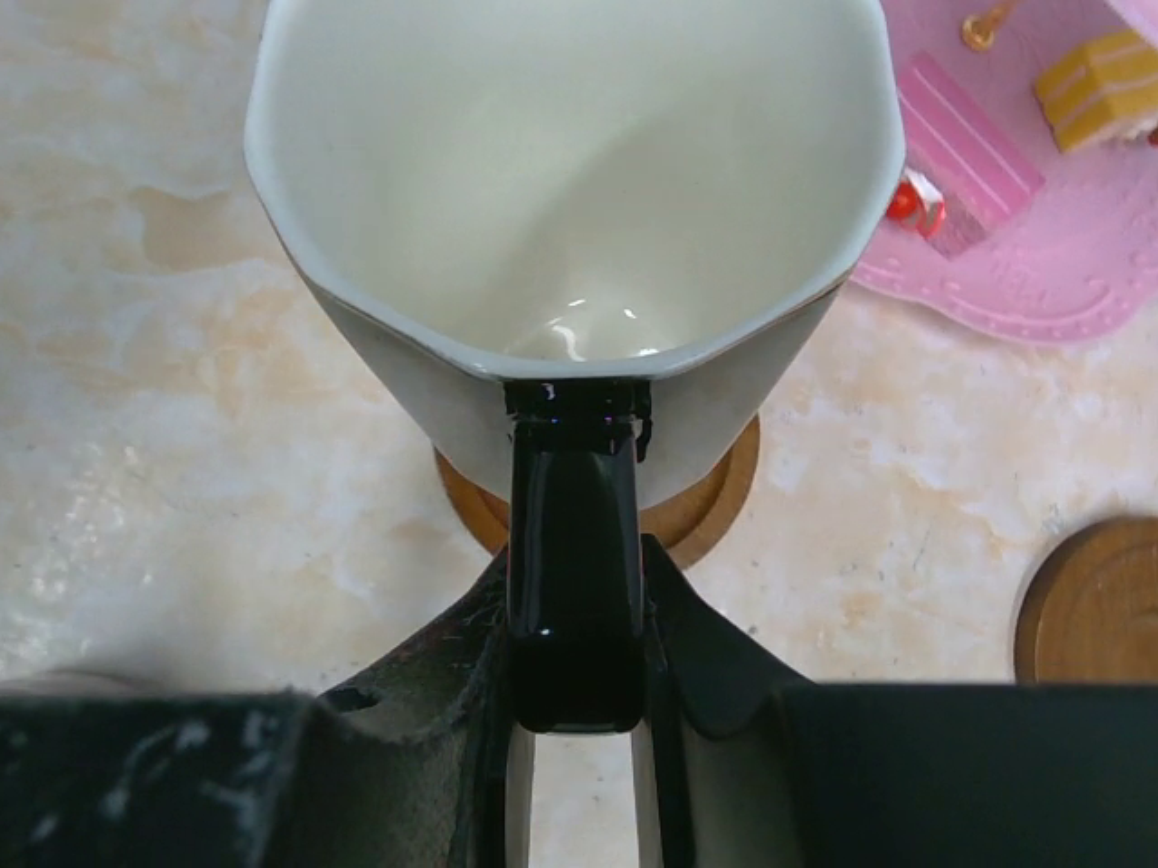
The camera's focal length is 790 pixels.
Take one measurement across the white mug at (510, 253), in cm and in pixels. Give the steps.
True span ≈ 6.9 cm
Edges: (288, 253), (856, 253)
Span in the image = 856 - 288 = 568 px
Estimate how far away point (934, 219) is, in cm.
27.6
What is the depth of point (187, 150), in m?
0.254
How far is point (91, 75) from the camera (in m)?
0.252
